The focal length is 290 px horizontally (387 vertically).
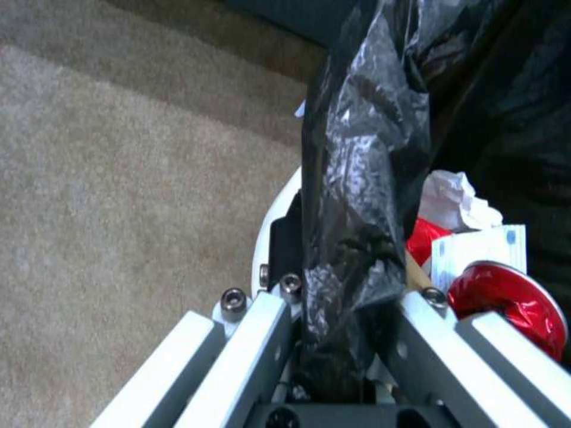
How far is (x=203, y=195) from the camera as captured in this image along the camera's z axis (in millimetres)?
453

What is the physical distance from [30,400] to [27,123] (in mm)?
274

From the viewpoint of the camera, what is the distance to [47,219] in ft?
1.234

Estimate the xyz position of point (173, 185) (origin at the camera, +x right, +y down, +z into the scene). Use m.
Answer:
(-0.170, -0.033, 0.443)

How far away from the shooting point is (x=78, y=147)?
415 mm

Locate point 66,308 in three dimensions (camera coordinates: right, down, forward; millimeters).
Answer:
(-270, 88, 355)

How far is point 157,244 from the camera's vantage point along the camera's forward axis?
1.347 ft

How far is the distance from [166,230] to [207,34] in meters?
0.305

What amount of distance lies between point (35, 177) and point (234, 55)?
34.9 centimetres

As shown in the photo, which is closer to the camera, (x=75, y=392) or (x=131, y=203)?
(x=75, y=392)

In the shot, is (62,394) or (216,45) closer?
(62,394)

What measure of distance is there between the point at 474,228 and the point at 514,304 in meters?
0.051

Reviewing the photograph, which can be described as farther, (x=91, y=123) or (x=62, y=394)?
(x=91, y=123)

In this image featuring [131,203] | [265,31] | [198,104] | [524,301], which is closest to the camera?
[524,301]

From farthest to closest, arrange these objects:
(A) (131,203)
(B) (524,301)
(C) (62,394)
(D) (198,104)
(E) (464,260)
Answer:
(D) (198,104), (A) (131,203), (C) (62,394), (E) (464,260), (B) (524,301)

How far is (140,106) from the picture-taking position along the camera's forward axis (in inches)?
18.26

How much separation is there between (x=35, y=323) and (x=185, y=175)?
23.0 cm

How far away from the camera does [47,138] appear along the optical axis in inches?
15.93

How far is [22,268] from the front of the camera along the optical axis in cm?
35.2

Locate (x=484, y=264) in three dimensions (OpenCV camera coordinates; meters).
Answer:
(0.108, 0.021, 0.157)

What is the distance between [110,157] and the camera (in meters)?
0.425

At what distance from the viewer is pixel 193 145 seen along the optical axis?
0.473 m

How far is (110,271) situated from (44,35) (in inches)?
12.13
